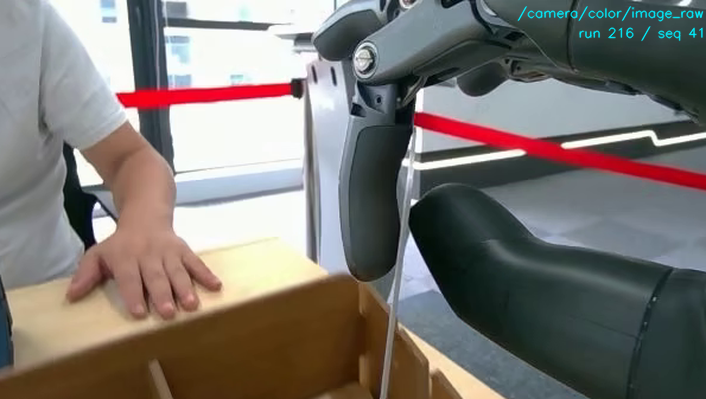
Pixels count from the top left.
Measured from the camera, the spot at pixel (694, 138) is 17.9 ft away.
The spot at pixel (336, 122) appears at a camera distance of 4.5 ft.
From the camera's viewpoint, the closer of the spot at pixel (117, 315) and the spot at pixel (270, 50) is the spot at pixel (117, 315).
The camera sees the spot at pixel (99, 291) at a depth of 1.8 ft.
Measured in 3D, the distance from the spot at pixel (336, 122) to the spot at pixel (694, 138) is 18.8 ft.
